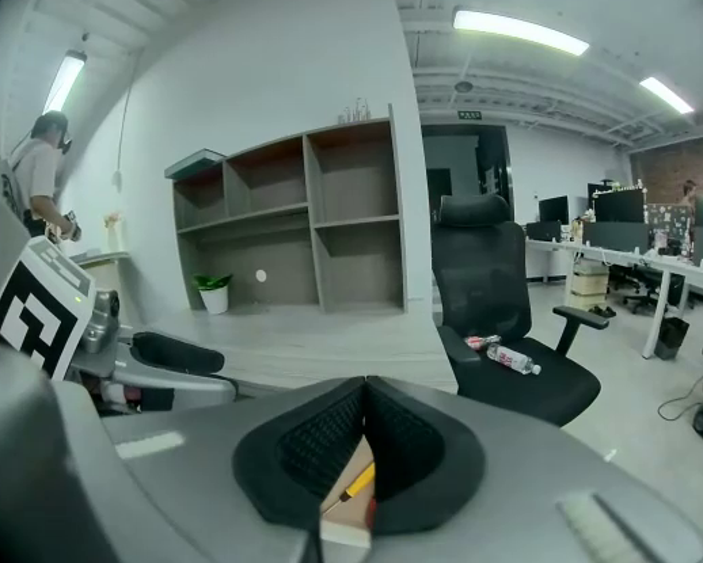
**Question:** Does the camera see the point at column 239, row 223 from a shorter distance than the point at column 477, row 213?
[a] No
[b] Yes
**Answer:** [b] Yes

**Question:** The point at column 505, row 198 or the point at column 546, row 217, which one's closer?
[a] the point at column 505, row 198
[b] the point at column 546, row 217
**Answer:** [b] the point at column 546, row 217

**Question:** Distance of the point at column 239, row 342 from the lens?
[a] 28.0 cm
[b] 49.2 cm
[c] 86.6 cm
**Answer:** [b] 49.2 cm

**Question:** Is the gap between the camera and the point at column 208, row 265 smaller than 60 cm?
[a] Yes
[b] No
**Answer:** [b] No

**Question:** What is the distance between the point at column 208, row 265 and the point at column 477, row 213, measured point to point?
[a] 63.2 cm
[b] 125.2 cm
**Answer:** [b] 125.2 cm

